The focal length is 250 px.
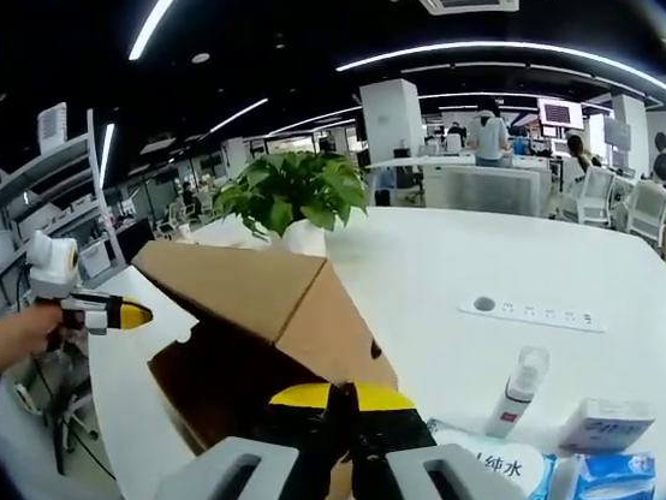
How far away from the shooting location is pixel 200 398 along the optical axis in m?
0.23

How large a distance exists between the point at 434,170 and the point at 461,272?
2.66 m

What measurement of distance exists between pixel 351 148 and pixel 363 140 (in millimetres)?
400

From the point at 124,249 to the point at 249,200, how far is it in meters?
2.23

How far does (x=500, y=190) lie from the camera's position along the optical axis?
2.739 feet

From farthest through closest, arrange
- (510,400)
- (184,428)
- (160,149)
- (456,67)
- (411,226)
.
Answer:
1. (160,149)
2. (456,67)
3. (411,226)
4. (184,428)
5. (510,400)

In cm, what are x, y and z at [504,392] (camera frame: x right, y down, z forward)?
(15.0, 12.4, 15.9)

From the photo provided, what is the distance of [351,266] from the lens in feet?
2.02

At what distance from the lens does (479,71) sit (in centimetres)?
385.3

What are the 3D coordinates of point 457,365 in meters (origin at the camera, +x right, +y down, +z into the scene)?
(0.165, 0.153, 0.283)

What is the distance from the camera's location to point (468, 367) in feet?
0.90

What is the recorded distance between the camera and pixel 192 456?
0.20 metres

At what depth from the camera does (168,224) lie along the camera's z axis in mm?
4495

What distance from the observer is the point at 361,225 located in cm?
91.3

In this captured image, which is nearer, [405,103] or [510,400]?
[510,400]

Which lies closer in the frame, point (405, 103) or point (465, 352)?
point (465, 352)

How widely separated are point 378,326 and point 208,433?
30.0 centimetres

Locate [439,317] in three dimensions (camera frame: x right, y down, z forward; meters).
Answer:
(0.175, 0.111, 0.382)

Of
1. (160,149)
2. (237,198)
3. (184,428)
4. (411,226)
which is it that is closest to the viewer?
(184,428)

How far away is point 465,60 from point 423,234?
5123mm

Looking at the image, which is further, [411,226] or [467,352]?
[411,226]

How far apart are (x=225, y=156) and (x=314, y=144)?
236.1 cm

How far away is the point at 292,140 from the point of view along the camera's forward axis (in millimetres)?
6072
